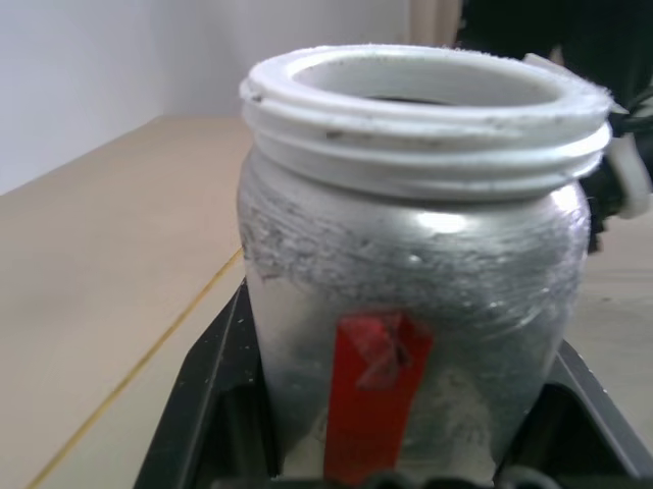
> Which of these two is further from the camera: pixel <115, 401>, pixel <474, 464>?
Pixel <115, 401>.
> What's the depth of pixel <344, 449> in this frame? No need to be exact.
Roughly 59 mm.
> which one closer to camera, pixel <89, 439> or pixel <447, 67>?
Pixel <447, 67>.
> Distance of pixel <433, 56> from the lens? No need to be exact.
Roughly 65 mm.
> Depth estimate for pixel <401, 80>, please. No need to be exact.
Roughly 65 mm.
